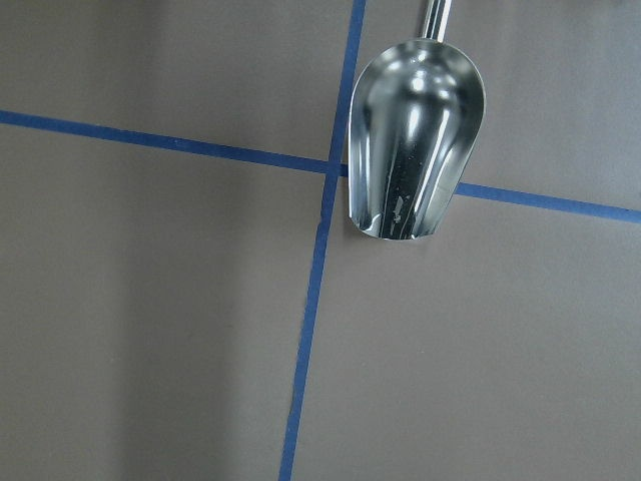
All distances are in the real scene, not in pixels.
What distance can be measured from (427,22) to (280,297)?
0.805 ft

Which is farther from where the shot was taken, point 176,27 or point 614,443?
point 614,443

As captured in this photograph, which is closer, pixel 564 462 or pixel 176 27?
pixel 176 27

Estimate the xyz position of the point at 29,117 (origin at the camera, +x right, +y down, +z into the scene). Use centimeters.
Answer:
(-22.7, -9.4, 35.8)

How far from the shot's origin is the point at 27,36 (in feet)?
1.166

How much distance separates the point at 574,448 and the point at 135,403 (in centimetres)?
36.5

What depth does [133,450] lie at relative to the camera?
37.2 centimetres

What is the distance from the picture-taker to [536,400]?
15.15 inches

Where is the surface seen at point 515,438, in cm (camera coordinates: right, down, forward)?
(16.1, 16.6, 38.5)

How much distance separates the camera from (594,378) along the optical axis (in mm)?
386

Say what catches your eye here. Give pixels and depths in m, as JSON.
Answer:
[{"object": "metal scoop", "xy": [414, 140], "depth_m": 0.340}]

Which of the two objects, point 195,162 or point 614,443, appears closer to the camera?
point 195,162

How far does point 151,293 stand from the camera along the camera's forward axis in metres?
0.368

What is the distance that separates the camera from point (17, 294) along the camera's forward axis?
36.3 cm

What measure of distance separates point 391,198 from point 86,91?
250 millimetres

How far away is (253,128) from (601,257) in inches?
11.91

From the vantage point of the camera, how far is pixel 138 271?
366mm

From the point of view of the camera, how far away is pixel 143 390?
1.215ft
